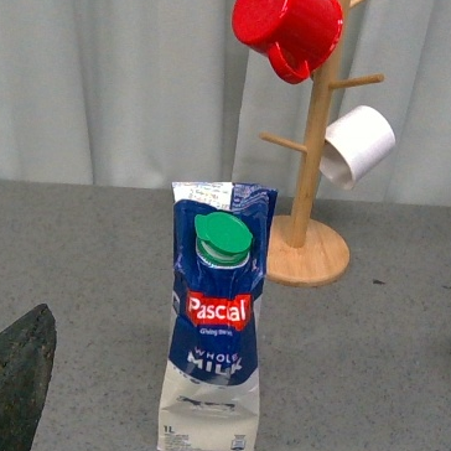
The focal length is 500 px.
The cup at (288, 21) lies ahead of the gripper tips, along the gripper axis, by 345 millimetres.
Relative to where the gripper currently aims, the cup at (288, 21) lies 51 millimetres to the right and 18 millimetres up.
